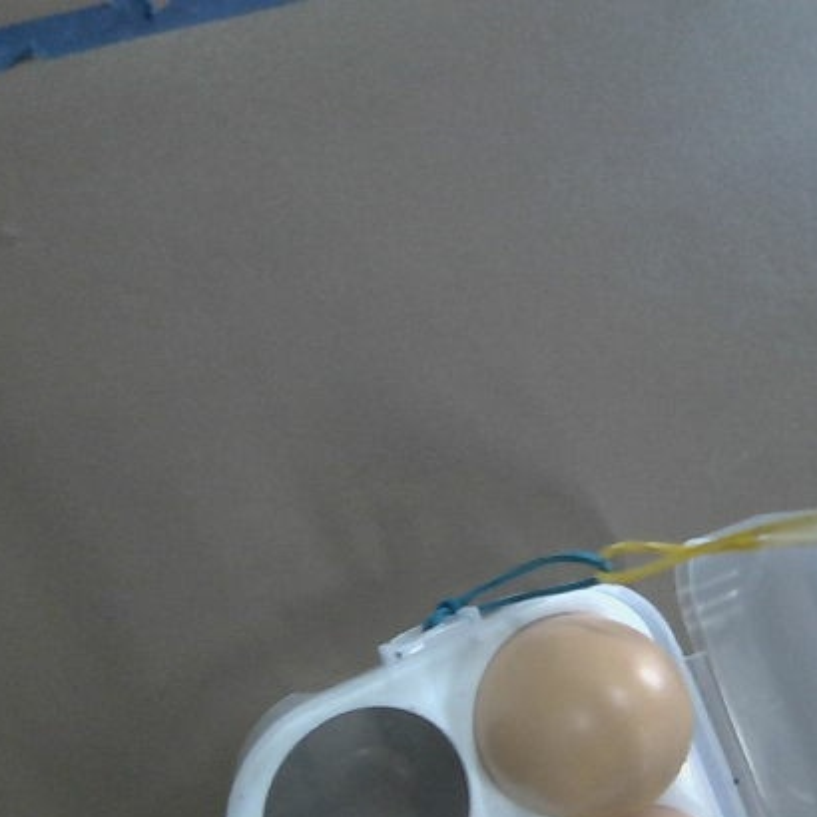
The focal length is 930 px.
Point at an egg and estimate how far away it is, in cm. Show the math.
Location: (584, 708)
Edges: (476, 694), (688, 741)
Apparent span = √((688 − 476)² + (741 − 694)²) = 217 px
Physical span ≈ 4.3 cm
Depth = focal length × physical span / apparent span = 930 × 4.3 / 217 = 18.4 cm
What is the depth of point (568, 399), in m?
0.238
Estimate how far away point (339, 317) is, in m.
0.220
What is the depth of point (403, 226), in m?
0.229
